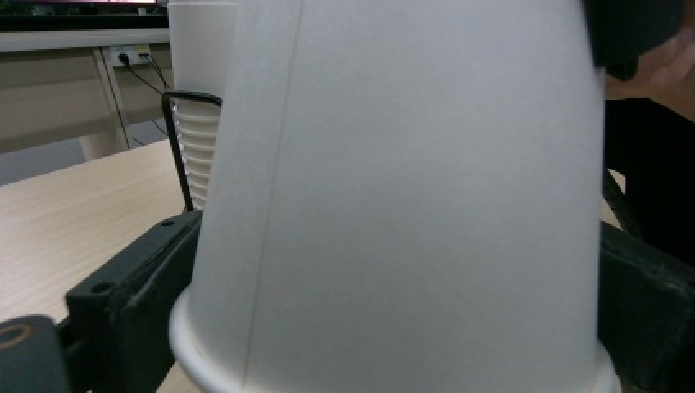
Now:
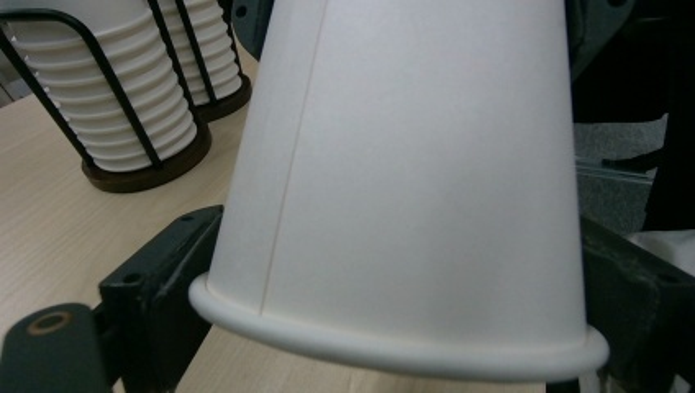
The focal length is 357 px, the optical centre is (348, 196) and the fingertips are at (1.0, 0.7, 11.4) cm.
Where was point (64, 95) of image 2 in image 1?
[195, 156]
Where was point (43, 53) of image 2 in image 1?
[192, 123]
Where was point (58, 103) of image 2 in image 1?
[185, 160]
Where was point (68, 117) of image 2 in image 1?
[188, 171]
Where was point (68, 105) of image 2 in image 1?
[192, 163]
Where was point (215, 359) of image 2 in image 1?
out of view
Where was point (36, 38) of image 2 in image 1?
[192, 112]
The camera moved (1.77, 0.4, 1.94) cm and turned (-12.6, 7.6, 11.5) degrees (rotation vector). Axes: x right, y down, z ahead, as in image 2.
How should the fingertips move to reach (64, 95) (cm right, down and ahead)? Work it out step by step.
Same point in image 1: (195, 156)
Lens distortion: small
Without the rotation = (195, 156) rotated by (12.6, -7.6, -11.5) degrees = (113, 109)
Disparity in x = 113 - 64 = 49 px
Pixels from centre = 113 - 348 = -235 px
Depth = (focal length * move right - pixels from centre * move ahead) / disparity = (357 * 1.77 - (-235) * 1.94) / 49 = (631.89 - (-455.9)) / 49 = 1087.79 / 49 = 22.2 cm
Right of the camera = (x - centre x) * depth / focal length = (64 - 348) * 22.2 / 357 = -17.7 cm
Down from the camera = (y - centre y) * depth / focal length = (95 - 196) * 22.2 / 357 = -6.3 cm
Offset = (right, down, depth) - fingertips = (-17.7, -6.3, 22.2) - (1.0, 0.7, 11.4) = (-18.7, -7.0, 10.8) cm
If I closed now, would that point be between the fingertips? no
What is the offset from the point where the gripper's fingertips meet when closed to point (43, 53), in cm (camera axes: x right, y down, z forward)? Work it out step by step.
Same point in image 1: (192, 123)
Lens distortion: small
Without the rotation = (192, 123) rotated by (12.6, -7.6, -11.5) degrees = (97, 71)
Disparity in x = 97 - 43 = 54 px
Pixels from centre = 97 - 348 = -251 px
Depth = (focal length * move right - pixels from centre * move ahead) / disparity = (357 * 1.77 - (-251) * 1.94) / 54 = (631.89 - (-486.94)) / 54 = 1118.83 / 54 = 20.7 cm
Right of the camera ~ -17.9 cm
Down from the camera ~ -8.4 cm
Offset = (right, down, depth) - fingertips = (-17.9, -8.4, 20.7) - (1.0, 0.7, 11.4) = (-18.9, -9.1, 9.3) cm
If I closed now, would that point be between the fingertips? no
